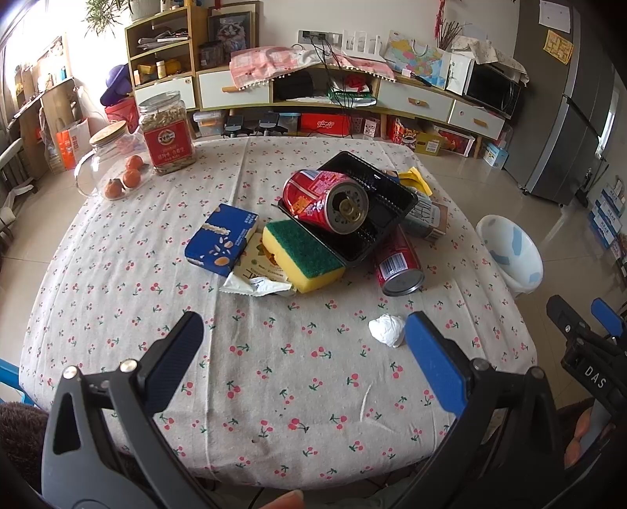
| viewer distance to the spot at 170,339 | 0.079 m |
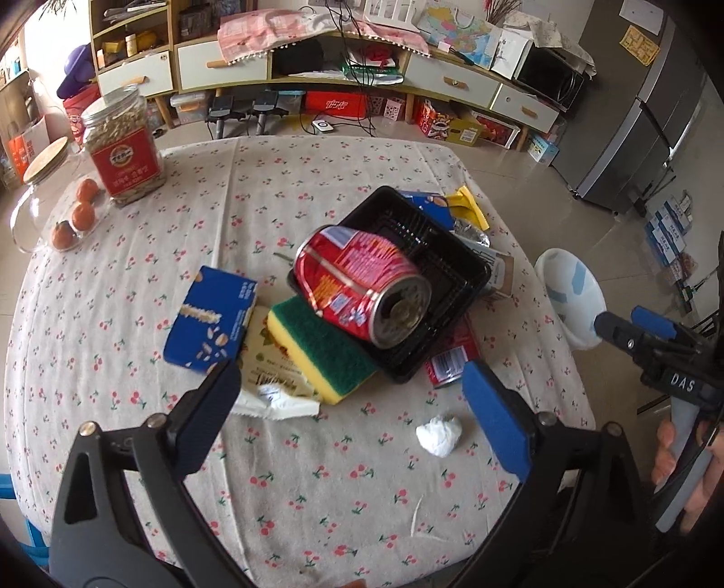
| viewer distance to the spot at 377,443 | 0.201 m |
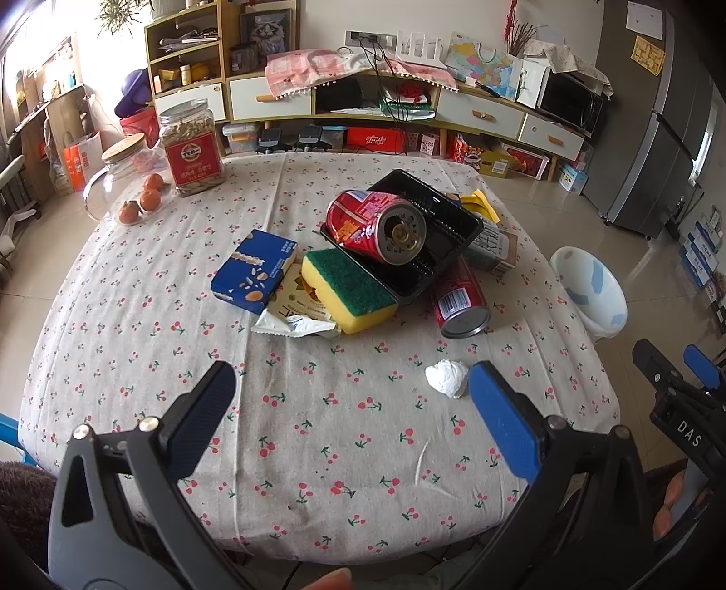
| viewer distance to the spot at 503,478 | 0.168 m |
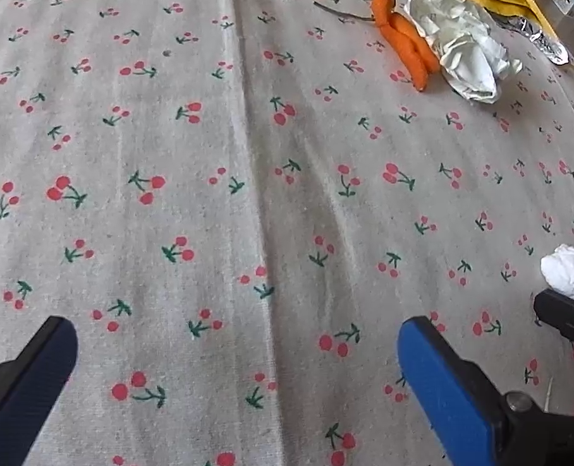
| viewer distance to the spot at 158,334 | 0.132 m |
